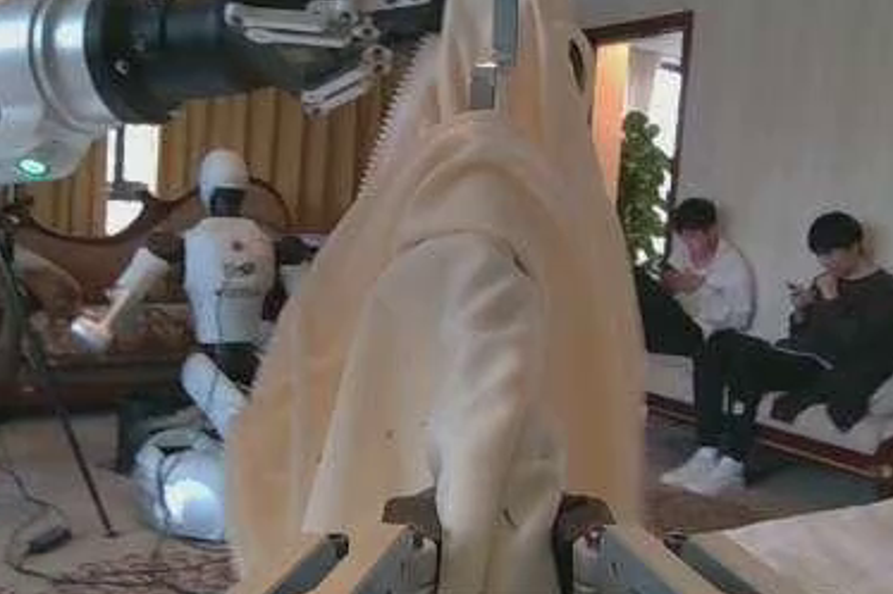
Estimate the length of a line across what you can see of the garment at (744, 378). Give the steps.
Physical size ≈ 44.9 cm
Edges: (697, 431), (774, 347)
Apparent size = √((774 − 697)² + (431 − 347)²) = 114 px
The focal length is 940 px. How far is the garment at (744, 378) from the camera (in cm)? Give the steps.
Distance = focal length × physical size ÷ apparent size = 940 × 44.9 ÷ 114 = 370.2 cm
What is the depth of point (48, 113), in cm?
44.2
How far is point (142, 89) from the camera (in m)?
0.437
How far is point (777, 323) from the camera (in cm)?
437.5
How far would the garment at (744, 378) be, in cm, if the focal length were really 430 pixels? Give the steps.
Distance = focal length × physical size ÷ apparent size = 430 × 44.9 ÷ 114 = 169.4 cm
